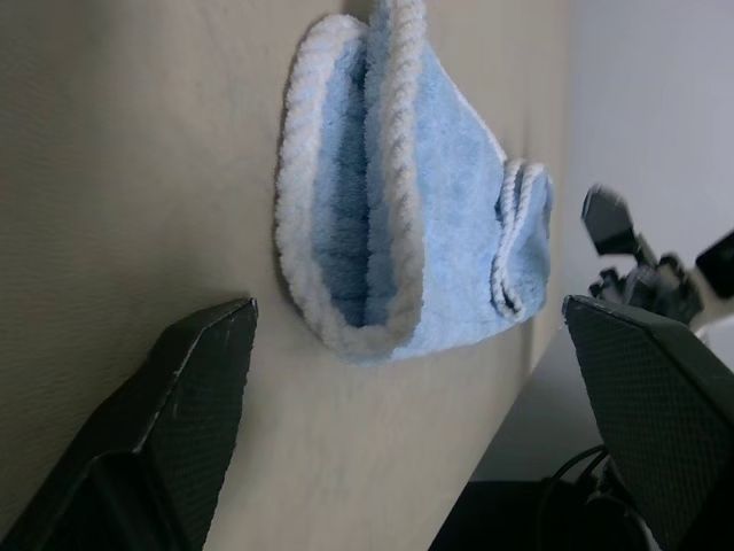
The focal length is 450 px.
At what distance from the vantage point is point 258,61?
9.6 cm

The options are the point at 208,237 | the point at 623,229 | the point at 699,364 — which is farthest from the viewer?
the point at 623,229

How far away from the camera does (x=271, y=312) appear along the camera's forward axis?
0.342 ft

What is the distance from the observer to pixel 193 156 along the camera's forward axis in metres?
0.084

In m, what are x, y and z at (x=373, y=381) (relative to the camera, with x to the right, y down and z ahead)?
(0.002, 0.036, 0.154)

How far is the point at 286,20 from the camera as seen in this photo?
0.101m

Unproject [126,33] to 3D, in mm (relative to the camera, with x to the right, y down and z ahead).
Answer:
(-38, -39, 71)

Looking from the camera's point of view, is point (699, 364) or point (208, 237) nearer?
point (699, 364)

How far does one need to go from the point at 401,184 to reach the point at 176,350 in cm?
6.4

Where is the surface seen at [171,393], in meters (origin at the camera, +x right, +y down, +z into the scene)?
(-0.027, 0.016, 0.062)

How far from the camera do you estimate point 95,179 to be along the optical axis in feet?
0.227

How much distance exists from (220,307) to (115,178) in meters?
0.030

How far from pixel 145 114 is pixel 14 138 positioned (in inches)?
0.81

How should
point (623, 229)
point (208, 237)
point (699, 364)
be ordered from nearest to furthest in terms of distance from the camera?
point (699, 364), point (208, 237), point (623, 229)

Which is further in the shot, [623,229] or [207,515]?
[623,229]

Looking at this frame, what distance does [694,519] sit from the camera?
0.204 feet

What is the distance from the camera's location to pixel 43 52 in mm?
62

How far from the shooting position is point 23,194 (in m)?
0.061

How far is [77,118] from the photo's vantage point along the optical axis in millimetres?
66

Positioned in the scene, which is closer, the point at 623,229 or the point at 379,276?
the point at 379,276

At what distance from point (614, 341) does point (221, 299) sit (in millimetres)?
76

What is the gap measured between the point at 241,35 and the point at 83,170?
45 mm

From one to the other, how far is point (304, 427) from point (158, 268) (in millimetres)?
60
